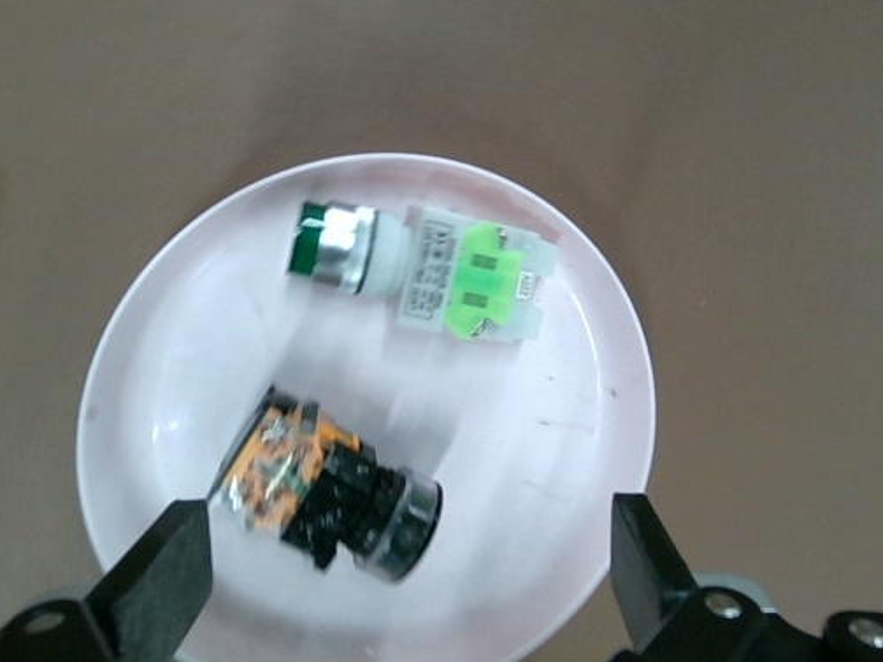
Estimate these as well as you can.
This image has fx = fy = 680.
Check whether the plate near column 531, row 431 sits less than 6 cm away from the jaw tips.
no
